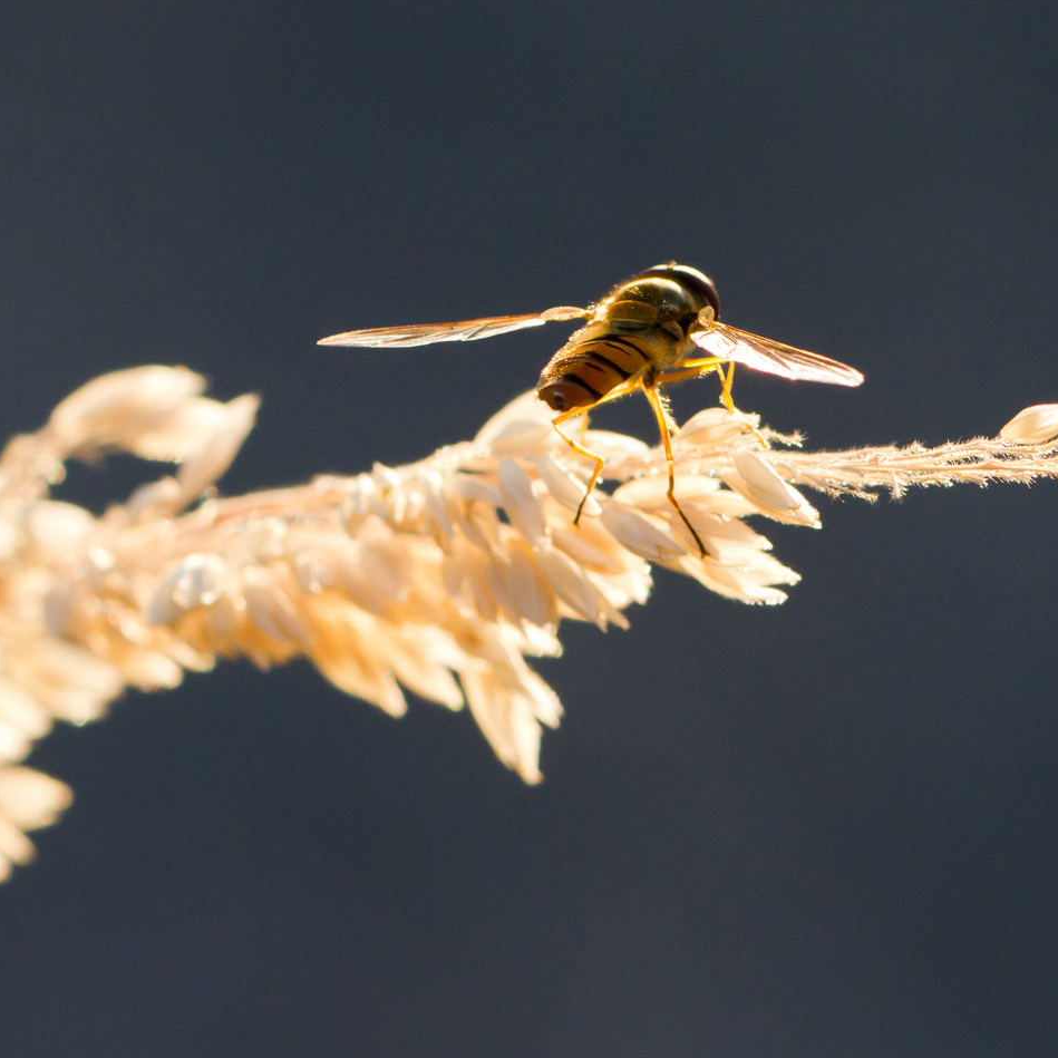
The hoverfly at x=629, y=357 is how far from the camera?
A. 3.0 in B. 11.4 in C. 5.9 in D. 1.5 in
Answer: A.
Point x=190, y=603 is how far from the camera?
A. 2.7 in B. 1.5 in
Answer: A.
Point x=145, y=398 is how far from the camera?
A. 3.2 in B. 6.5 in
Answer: A.
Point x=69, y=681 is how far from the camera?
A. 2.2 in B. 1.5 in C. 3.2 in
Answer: C.
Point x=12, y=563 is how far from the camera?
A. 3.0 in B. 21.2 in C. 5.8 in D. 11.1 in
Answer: A.
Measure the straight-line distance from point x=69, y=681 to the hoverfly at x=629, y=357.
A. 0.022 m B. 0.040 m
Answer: A.
